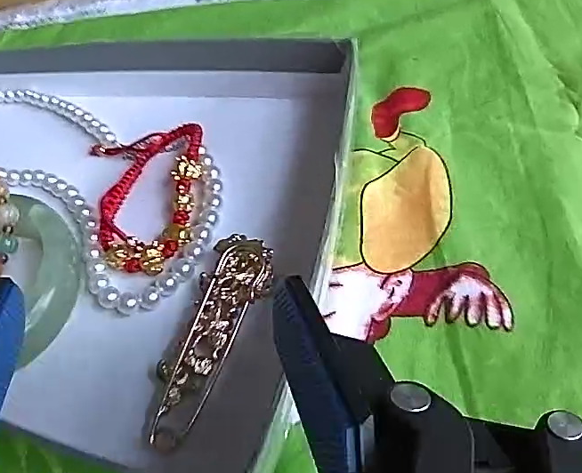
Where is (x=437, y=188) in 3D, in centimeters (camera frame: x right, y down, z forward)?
(5.5, -1.6, 19.8)

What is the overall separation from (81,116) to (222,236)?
10.2 centimetres

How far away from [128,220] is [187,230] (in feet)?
0.09

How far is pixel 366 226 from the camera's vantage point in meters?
0.19

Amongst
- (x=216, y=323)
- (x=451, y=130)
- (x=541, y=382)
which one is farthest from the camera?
(x=451, y=130)

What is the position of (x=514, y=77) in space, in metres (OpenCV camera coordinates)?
(0.105, -0.066, 0.229)

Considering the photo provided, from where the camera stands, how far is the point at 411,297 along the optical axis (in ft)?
0.57

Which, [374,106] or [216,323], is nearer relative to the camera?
[216,323]

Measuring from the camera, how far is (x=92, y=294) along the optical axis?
18.4 centimetres

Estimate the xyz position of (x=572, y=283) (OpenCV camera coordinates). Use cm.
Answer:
(9.6, 1.8, 16.7)

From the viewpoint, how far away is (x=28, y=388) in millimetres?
164

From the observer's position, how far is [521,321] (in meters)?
0.16

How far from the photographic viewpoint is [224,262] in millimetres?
181

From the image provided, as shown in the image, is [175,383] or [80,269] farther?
[80,269]

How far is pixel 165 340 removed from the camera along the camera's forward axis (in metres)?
0.17

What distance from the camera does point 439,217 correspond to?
19.1cm

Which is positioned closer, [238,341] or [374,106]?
[238,341]

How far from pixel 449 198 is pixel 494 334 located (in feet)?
0.18

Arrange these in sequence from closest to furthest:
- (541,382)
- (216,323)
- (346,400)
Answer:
1. (346,400)
2. (541,382)
3. (216,323)

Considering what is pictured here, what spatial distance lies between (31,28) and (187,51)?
0.17 metres

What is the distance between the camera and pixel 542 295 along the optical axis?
0.545 ft

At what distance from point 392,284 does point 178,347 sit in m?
0.07

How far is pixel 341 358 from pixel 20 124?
0.23 metres
